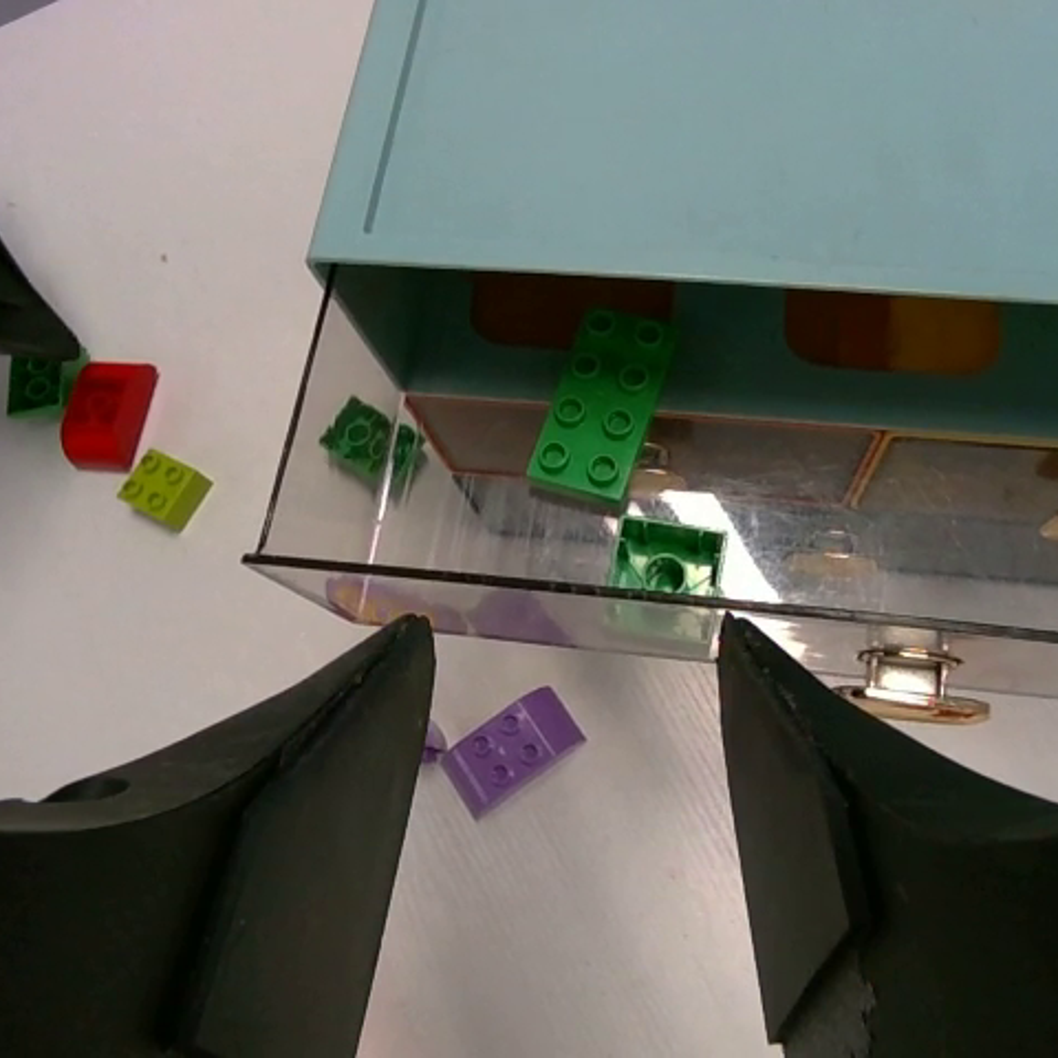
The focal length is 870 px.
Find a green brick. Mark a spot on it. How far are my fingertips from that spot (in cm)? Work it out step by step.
Where the fingertips would meet: at (574, 638), depth ~ 14.9 cm
Green brick: at (166, 490), depth ~ 44.8 cm
Ahead = object depth - fingertip depth = 44.8 - 14.9 = 29.9 cm
Right of the fingertips ~ -22.6 cm
Down from the fingertips ~ -4.4 cm
Total distance = sqrt(ahead**2 + right**2 + down**2) = sqrt(29.9**2 + (-22.6)**2 + (-4.4)**2) = 37.7 cm
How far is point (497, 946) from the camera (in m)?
0.383
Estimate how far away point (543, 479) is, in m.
0.272
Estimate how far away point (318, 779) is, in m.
0.092
